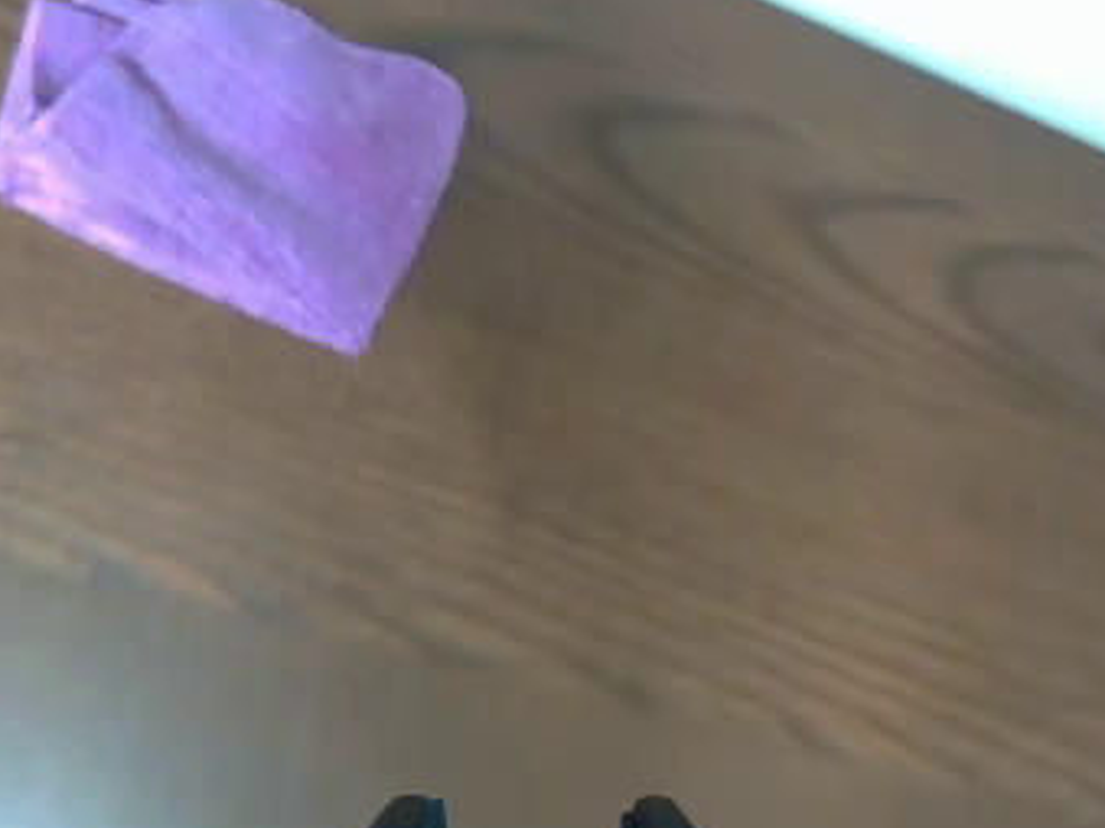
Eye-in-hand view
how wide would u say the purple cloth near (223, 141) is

Around 0.160 m, I'd say.

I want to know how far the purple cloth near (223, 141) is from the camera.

Estimated at 0.393 m.

